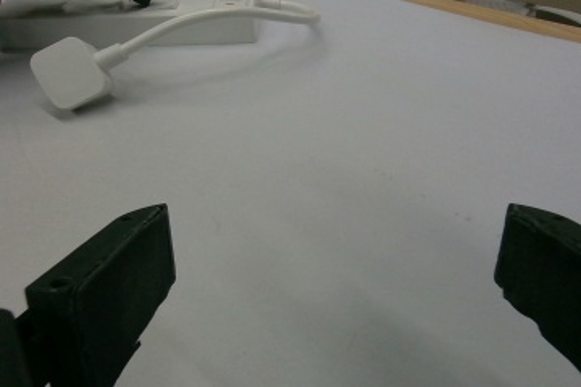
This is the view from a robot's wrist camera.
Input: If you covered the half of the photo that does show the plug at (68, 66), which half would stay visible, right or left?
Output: right
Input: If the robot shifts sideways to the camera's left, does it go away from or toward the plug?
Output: toward
